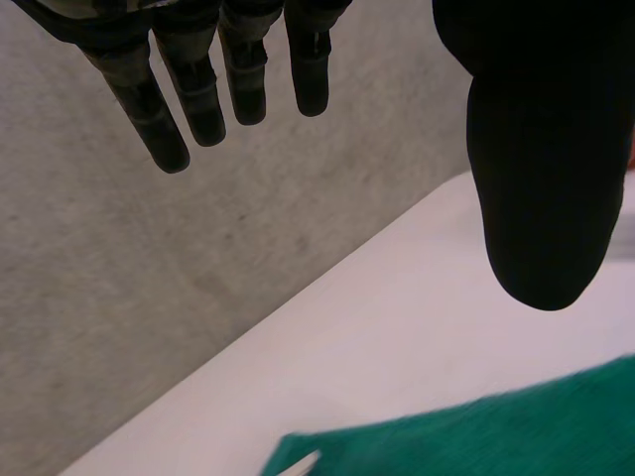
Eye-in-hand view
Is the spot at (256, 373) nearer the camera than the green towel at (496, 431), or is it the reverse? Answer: green towel at (496, 431)
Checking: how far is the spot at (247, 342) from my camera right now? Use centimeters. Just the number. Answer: 60.3
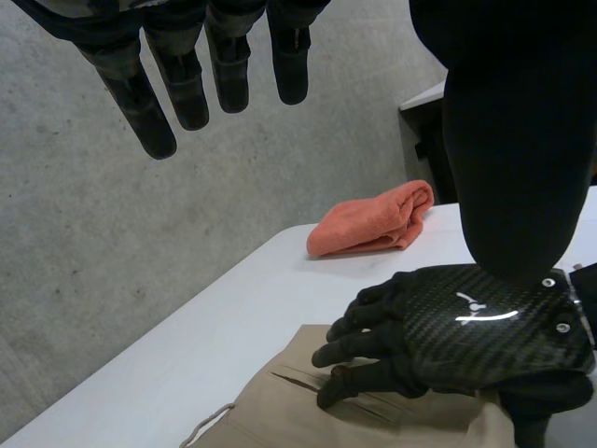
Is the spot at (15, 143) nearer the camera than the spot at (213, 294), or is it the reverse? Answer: spot at (15, 143)
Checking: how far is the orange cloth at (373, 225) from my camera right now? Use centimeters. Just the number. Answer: 61.3
